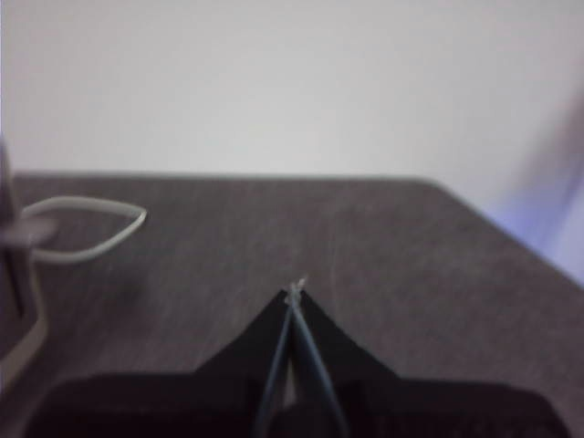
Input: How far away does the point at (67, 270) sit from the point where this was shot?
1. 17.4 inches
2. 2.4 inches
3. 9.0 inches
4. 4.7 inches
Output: 1. 17.4 inches
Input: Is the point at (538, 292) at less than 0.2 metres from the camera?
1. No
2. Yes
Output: 1. No
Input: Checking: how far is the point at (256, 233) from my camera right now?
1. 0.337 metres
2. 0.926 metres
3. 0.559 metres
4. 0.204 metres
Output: 3. 0.559 metres
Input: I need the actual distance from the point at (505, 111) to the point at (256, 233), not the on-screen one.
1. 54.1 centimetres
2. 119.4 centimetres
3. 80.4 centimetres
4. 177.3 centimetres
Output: 1. 54.1 centimetres
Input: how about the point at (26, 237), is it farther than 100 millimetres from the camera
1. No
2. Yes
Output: 2. Yes
